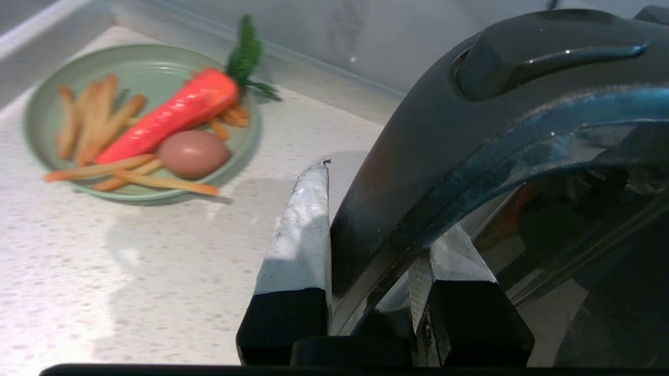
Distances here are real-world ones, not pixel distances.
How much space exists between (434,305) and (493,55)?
62mm

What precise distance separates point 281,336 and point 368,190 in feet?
0.15

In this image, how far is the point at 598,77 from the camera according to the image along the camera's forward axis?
69mm

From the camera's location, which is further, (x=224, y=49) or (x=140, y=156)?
(x=224, y=49)

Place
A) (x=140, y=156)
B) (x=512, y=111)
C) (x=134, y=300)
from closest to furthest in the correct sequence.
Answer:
(x=512, y=111)
(x=134, y=300)
(x=140, y=156)

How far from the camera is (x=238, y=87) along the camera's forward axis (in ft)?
1.19

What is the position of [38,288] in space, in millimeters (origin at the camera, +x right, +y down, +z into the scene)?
(-218, 71, 251)

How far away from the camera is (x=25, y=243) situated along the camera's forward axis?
0.27m

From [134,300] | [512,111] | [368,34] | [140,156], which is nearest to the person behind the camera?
[512,111]

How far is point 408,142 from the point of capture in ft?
0.29

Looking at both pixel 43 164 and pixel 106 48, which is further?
pixel 106 48

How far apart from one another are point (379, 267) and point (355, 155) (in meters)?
0.31

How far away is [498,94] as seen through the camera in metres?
0.08

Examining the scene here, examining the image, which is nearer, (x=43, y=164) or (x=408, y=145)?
(x=408, y=145)

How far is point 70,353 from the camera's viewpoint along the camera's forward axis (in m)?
0.23

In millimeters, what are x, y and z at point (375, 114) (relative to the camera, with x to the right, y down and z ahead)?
(52, -97, 419)

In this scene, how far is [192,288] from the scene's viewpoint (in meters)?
0.28

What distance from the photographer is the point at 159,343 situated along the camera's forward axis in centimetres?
25.2

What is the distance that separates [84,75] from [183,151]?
0.15 m

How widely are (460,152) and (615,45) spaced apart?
0.04 meters

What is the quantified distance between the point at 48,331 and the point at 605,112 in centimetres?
32.8

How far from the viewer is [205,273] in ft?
0.94

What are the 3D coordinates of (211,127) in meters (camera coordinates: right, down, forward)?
(-0.129, -0.069, 0.362)
